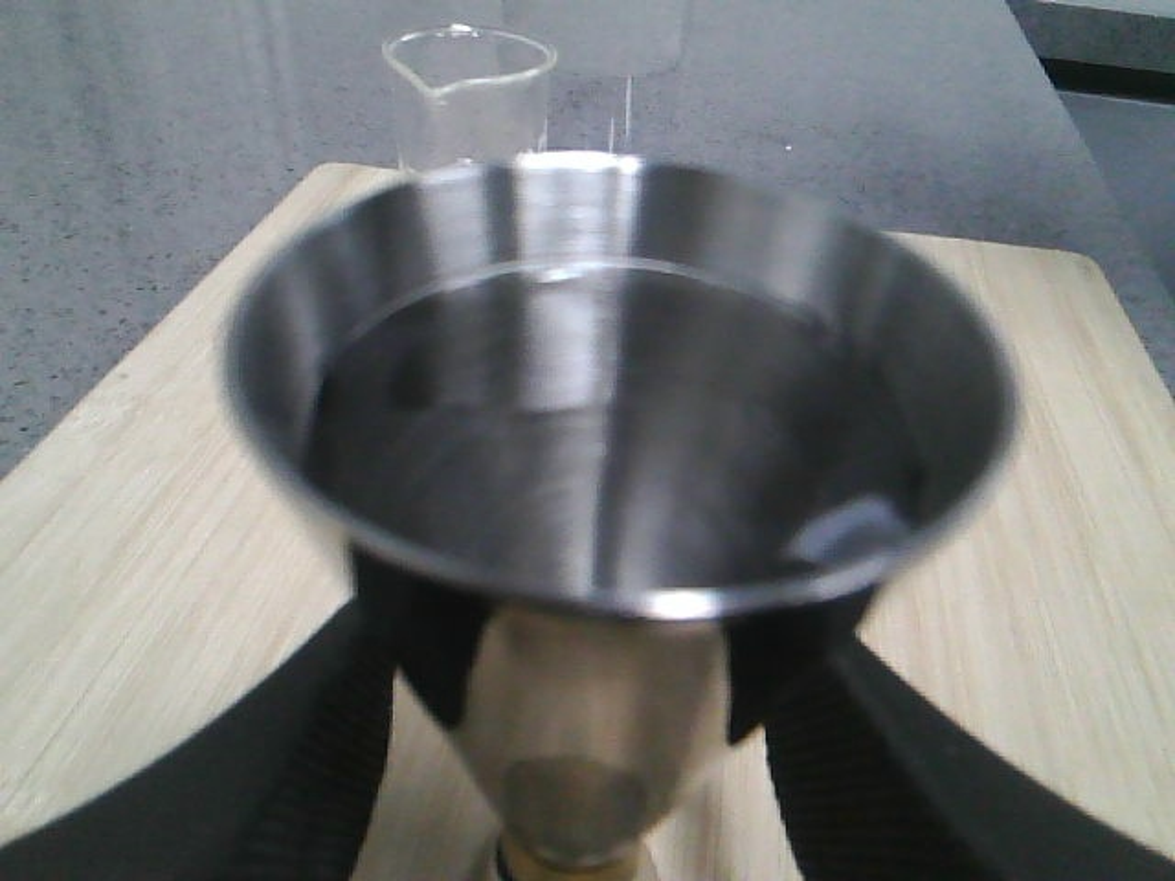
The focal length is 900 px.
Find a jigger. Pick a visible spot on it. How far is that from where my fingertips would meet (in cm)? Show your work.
Where the fingertips would meet: at (585, 660), depth ≈ 11.6 cm
Jigger: at (617, 421), depth ≈ 8.7 cm
Forward = object depth - fingertip depth = 8.7 - 11.6 = -2.9 cm
Right of the fingertips ≈ 0.3 cm
Down from the fingertips ≈ -3.1 cm
Distance = sqrt(forward^2 + right^2 + down^2) = sqrt((-2.9)^2 + 0.3^2 + (-3.1)^2) = 4.3 cm
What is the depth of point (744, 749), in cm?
16.0
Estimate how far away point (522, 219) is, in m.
0.077
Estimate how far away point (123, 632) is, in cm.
17.3
